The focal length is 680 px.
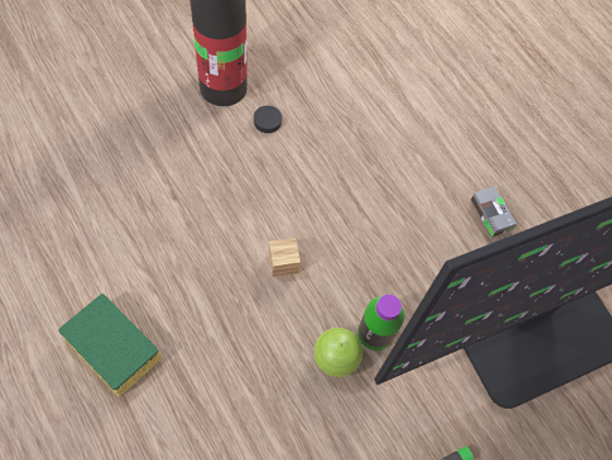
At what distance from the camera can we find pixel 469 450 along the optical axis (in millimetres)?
845

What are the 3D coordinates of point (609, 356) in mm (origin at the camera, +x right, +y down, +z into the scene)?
(417, 174, 924)

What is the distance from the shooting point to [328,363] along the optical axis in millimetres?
853

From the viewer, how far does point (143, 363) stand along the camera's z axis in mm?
848

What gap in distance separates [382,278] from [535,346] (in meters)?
0.23

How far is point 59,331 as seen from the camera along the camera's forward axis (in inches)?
33.85

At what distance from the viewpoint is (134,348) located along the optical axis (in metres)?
0.86

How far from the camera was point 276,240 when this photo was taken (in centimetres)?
93.9

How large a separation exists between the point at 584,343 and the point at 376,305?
31.7 cm

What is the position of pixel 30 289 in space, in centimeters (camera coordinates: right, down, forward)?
(-37.2, 8.0, 92.2)

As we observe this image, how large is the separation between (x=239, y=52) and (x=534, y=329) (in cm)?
57.3

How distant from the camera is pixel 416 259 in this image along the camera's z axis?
982 mm

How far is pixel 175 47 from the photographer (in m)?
1.13

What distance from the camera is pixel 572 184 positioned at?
106.2 centimetres

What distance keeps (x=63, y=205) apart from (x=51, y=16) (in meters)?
0.36

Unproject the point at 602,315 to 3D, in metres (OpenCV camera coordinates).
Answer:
(0.420, 0.120, 0.952)
